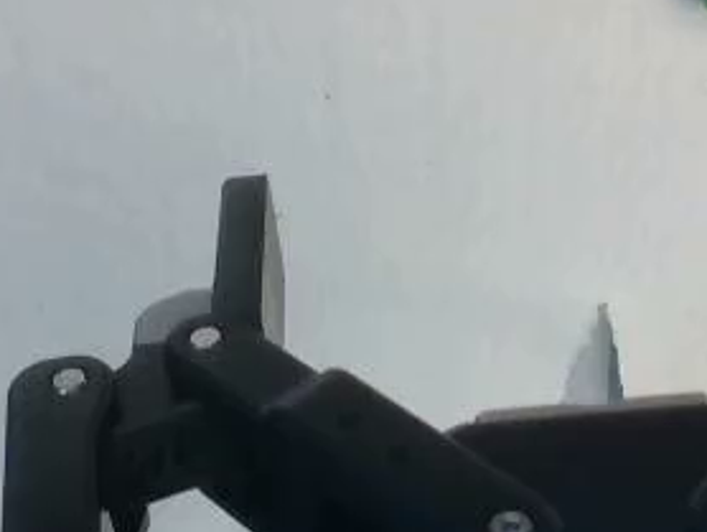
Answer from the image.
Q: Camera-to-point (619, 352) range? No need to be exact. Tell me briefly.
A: Point (619, 352) sits about 713 millimeters away.
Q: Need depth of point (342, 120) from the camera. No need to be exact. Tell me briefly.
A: 642 millimeters, roughly.
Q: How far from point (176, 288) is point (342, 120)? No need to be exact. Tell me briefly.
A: They're about 120 millimeters apart.
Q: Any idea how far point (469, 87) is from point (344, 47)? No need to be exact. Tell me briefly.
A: Close to 53 millimeters.
